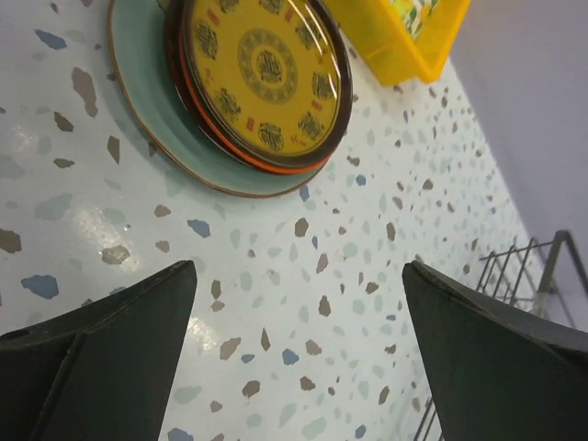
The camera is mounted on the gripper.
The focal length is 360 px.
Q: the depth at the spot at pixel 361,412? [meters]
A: I'd say 0.356 m.
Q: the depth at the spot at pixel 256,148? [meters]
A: I'd say 0.246 m.
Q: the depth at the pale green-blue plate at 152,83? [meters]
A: I'd say 0.235 m.
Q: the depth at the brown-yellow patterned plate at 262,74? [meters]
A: I'd say 0.264 m.
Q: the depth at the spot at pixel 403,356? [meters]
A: I'd say 0.405 m.
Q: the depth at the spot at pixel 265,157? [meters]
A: I'd say 0.246 m.
